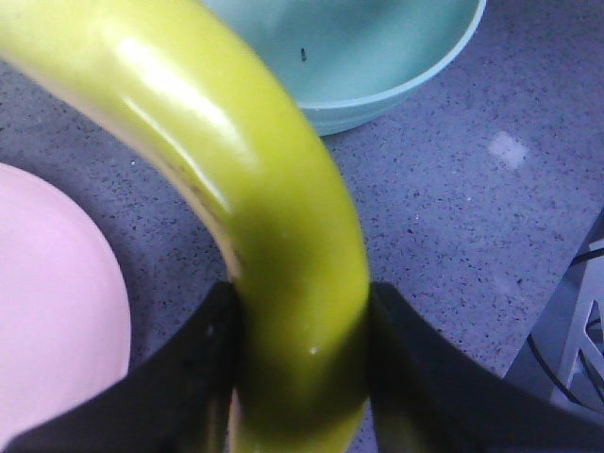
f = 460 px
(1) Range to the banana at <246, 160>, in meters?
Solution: It's about 0.091 m away.
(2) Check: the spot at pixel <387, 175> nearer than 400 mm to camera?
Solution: yes
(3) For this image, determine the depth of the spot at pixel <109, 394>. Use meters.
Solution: Depth: 0.071 m.
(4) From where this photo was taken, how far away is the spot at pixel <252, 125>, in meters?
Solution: It's roughly 0.091 m from the lens.
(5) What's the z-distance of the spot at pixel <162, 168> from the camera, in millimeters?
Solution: Maybe 95 mm.
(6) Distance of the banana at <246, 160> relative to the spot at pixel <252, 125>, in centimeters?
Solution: About 0.7 cm apart.
